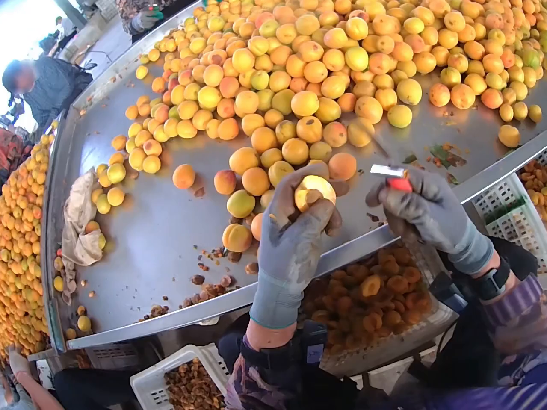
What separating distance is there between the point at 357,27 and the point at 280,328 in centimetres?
48.1

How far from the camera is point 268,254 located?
0.815 ft

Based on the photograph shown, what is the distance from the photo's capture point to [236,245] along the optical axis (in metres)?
0.41

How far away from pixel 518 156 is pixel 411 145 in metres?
0.20

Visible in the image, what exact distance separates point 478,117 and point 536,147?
0.13 meters

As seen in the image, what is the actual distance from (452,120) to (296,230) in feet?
1.19

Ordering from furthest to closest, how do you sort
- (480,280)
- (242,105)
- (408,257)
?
(408,257), (242,105), (480,280)

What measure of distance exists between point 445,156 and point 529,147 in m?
0.16

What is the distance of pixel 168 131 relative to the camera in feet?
1.82

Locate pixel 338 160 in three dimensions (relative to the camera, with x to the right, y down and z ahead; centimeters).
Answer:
(9.8, -6.7, 38.4)

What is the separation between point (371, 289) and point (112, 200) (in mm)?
624

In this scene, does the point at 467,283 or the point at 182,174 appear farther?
the point at 182,174

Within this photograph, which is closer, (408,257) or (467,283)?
(467,283)

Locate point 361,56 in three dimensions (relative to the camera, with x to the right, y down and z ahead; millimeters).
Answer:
(148, -261, 389)

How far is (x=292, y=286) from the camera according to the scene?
0.813 feet

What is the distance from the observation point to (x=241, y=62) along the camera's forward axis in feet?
1.48

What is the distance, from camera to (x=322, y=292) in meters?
0.67

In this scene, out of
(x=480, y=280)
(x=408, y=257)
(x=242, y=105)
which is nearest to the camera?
(x=480, y=280)

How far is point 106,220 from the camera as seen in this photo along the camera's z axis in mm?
611

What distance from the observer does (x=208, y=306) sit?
1.232 ft

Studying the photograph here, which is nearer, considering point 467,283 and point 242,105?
point 467,283

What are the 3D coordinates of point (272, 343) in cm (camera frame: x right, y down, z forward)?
(-0.6, 15.2, 26.1)

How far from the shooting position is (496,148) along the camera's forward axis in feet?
1.09
